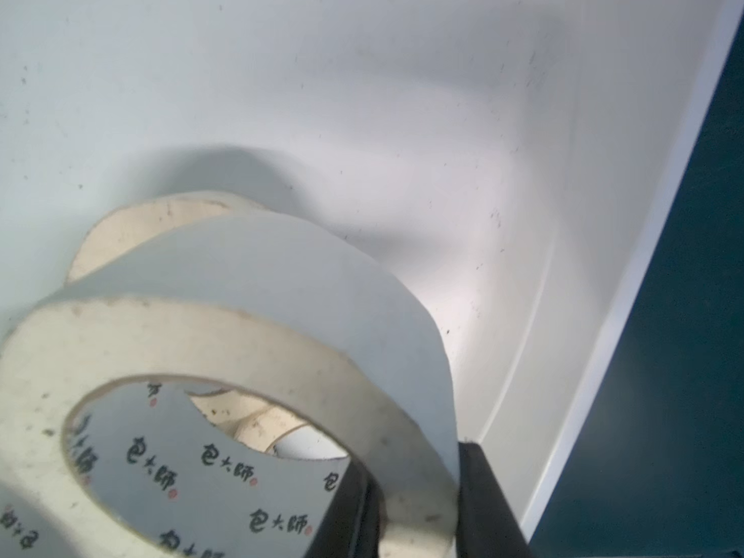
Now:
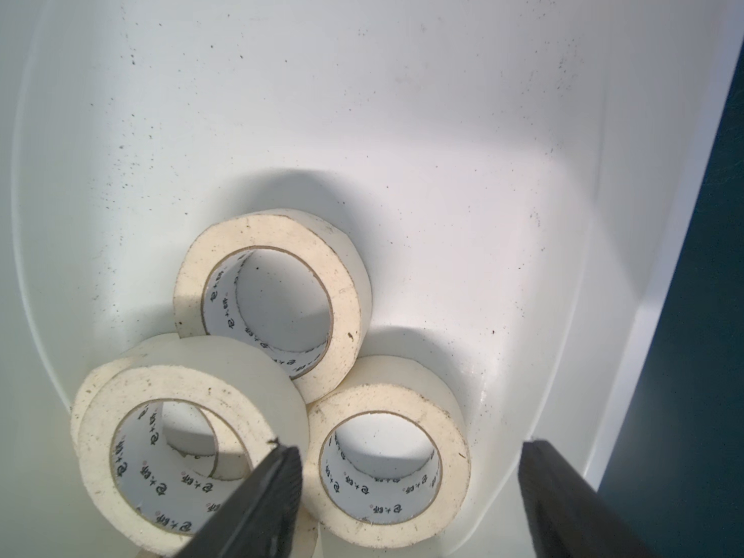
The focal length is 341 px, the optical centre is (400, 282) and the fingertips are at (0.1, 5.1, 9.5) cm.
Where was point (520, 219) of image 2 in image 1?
[480, 218]
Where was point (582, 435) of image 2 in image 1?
[542, 442]
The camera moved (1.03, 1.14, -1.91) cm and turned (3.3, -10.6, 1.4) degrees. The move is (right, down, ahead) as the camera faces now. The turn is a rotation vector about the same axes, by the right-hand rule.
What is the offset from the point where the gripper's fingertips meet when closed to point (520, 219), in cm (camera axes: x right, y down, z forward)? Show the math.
Match in image 1: (480, 218)
Lens distortion: small
With the camera's turn undone = (480, 218) rotated by (-3.3, 10.6, -1.4) degrees = (548, 232)
Shift in x = 548 - 520 = 28 px
Pixels from centre = 548 - 400 = 148 px
Depth = (focal length · move right - pixels from centre · move ahead) / shift = (341 · 1.03 - 148 · (-1.91)) / 28 = (351.23 - (-282.68)) / 28 = 633.91 / 28 = 22.6 cm
Right of the camera ≈ 7.9 cm
Down from the camera ≈ -3.9 cm
From the fingertips = (right, down, depth) - fingertips = (7.9, -3.9, 22.6) - (0.1, 5.1, 9.5) = (7.8, -9.0, 13.1) cm
If I closed now, would that point be between the fingertips? no
